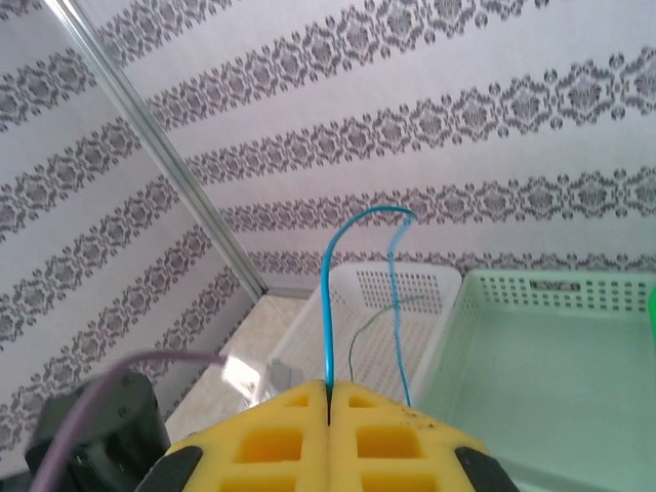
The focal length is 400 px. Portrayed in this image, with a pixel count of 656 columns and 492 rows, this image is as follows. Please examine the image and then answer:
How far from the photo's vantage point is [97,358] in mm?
762

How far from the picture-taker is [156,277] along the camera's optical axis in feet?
2.808

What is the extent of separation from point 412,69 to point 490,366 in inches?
17.21

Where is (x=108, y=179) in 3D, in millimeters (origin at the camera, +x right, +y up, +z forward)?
(-426, 136, 774)

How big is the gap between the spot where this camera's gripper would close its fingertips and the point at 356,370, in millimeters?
633

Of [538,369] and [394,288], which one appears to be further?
[394,288]

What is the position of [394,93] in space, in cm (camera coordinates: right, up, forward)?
(8.9, 21.1, 54.2)

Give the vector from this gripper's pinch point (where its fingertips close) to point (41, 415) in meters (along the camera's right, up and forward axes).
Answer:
(-0.172, -0.063, 0.145)

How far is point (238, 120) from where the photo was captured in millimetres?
711

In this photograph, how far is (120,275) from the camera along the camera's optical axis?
796 mm

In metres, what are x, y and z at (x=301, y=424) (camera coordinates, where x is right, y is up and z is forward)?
(-0.005, -0.031, 0.071)

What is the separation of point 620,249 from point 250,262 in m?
0.760

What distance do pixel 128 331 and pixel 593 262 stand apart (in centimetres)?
82.9

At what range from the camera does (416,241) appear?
703mm

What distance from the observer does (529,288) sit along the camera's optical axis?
61.9cm

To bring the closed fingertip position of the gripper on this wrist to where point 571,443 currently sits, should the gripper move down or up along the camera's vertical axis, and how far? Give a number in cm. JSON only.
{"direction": "down", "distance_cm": 19.8}

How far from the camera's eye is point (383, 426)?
0.233 feet

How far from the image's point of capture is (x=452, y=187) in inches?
23.41

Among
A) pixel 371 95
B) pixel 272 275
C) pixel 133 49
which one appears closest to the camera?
pixel 371 95

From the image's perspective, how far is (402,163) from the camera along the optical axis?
0.610 m

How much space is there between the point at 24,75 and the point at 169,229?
362mm

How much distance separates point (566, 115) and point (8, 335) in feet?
2.858

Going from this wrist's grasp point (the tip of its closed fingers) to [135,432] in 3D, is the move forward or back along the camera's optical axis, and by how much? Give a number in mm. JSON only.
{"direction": "forward", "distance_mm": 139}

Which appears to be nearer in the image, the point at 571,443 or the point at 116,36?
the point at 571,443

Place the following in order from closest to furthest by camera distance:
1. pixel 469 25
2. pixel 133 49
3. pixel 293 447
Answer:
1. pixel 293 447
2. pixel 469 25
3. pixel 133 49

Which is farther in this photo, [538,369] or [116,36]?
[116,36]

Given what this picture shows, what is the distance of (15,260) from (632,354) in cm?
93.9
